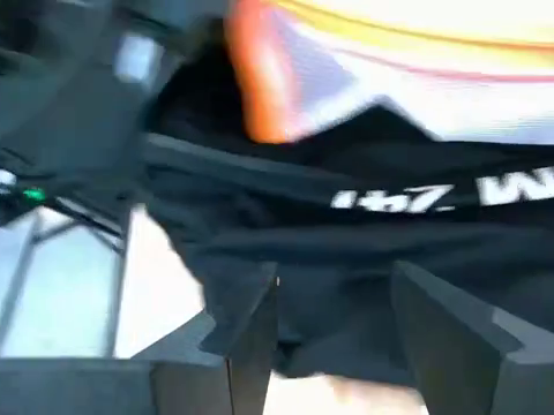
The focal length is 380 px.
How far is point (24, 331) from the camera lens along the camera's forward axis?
2027 mm

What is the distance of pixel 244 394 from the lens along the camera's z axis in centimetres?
6.7

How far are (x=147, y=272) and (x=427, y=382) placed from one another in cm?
35.6

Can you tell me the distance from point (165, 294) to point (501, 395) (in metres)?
0.34

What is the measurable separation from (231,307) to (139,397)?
0.04 m

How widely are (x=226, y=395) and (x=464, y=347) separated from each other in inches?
1.69

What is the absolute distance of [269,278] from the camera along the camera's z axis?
9.2cm

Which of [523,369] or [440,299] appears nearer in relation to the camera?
[523,369]

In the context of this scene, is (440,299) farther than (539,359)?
Yes

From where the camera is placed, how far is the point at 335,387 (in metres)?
0.23

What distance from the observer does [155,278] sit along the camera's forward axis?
1.262 feet

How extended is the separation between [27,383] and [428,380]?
7.6cm

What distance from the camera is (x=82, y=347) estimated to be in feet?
5.74

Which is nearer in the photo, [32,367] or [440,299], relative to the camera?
[32,367]

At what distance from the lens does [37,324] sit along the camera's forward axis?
2009 millimetres

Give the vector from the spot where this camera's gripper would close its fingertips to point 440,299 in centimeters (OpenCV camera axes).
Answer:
(1.8, 0.0, -3.2)

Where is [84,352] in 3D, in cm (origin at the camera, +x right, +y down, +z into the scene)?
(-86.6, 65.5, 172.9)

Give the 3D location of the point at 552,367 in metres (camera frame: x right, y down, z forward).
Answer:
(0.036, 0.021, 0.046)

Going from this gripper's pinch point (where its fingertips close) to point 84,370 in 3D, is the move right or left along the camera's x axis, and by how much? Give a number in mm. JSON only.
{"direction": "left", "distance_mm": 35}

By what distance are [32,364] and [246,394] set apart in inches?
1.64

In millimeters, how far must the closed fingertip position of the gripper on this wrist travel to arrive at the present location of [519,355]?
57

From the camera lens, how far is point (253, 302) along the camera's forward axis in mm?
78

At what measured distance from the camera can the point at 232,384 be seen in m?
0.06

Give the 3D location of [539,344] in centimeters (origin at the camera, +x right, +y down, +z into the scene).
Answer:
(4.3, 2.2, 5.8)
